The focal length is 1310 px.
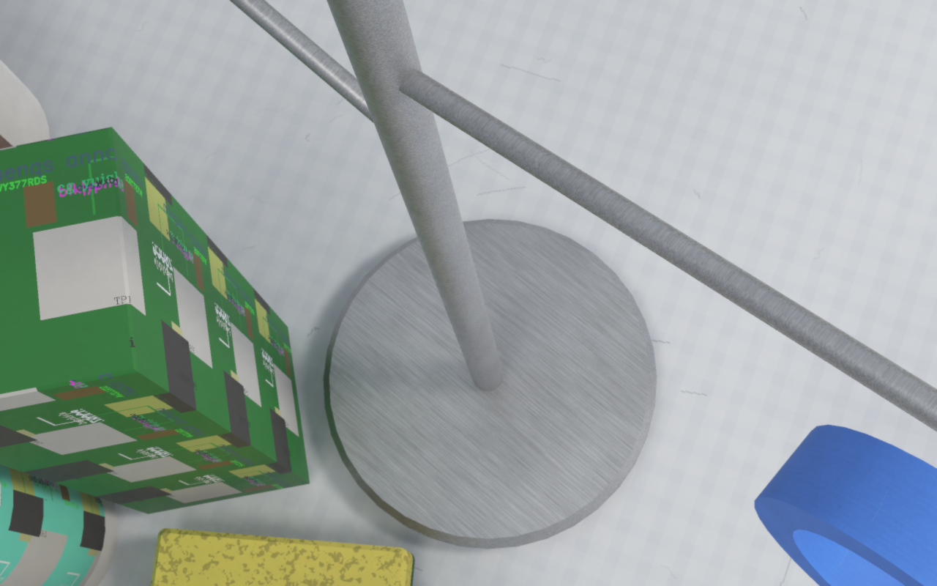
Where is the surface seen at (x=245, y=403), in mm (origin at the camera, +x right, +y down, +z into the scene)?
(-75, 37, 440)

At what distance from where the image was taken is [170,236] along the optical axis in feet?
1.25

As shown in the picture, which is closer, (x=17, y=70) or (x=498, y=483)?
(x=498, y=483)

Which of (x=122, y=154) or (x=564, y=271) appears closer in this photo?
(x=122, y=154)

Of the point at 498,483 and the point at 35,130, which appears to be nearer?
the point at 498,483

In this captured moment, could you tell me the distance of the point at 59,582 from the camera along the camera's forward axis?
0.49 metres

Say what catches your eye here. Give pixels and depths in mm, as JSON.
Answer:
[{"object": "box", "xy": [133, 339], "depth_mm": 327}]

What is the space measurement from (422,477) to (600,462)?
0.229ft

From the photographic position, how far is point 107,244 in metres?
0.33

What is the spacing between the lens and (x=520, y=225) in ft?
1.77

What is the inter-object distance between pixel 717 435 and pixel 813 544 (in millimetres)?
165

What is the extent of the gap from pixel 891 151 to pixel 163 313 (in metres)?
0.33

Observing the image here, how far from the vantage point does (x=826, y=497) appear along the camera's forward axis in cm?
31.0

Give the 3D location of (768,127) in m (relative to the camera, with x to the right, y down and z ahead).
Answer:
(0.127, -0.070, 0.557)

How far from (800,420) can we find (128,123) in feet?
1.03

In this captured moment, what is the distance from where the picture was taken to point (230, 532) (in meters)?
0.53

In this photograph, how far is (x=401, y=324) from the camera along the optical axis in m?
0.53

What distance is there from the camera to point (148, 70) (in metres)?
0.59
